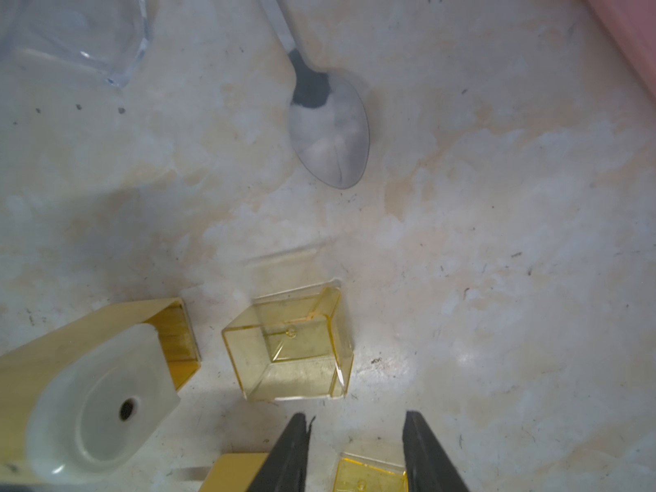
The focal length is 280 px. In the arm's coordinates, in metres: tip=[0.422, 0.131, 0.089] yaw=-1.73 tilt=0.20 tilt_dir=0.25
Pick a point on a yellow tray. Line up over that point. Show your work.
Yellow tray: at (288, 345)
Where the gripper would land: (370, 311)
Gap right in the image ≈ -0.051 m
Gap up in the image ≈ -0.023 m
Image right, in the arm's axes = (cos(yaw), sin(yaw)) = (cos(-1.73), sin(-1.73)) = (-0.159, -0.987)
Image up, in the arm's axes = (-sin(yaw), cos(yaw)) = (0.987, -0.159)
Move = gap right * image right + gap up * image up = -0.051 * (-0.159, -0.987) + (-0.023) * (0.987, -0.159) = (-0.015, 0.054) m
New position = tip + move = (0.422, 0.131) + (-0.015, 0.054) = (0.407, 0.185) m
Length of the move = sqrt((-0.015)^2 + 0.054^2) = 0.056 m
Already lined up (within 0.02 m)? 0.056 >= 0.02, so no
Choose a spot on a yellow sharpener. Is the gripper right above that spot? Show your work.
Yellow sharpener: at (76, 383)
Where the gripper would land: (370, 311)
Gap right in the image ≈ -0.103 m
Gap up in the image ≈ 0.006 m (measured in the arm's xy plane; from this camera angle, the point appears below the landing spot)
Image right, in the arm's axes = (cos(yaw), sin(yaw)) = (cos(-1.73), sin(-1.73)) = (-0.159, -0.987)
Image up, in the arm's axes = (-sin(yaw), cos(yaw)) = (0.987, -0.159)
Move = gap right * image right + gap up * image up = -0.103 * (-0.159, -0.987) + 0.006 * (0.987, -0.159) = (0.022, 0.101) m
New position = tip + move = (0.422, 0.131) + (0.022, 0.101) = (0.444, 0.232) m
Length of the move = sqrt(0.022^2 + 0.101^2) = 0.103 m
Lined up (within 0.02 m)? 0.103 >= 0.02, so no
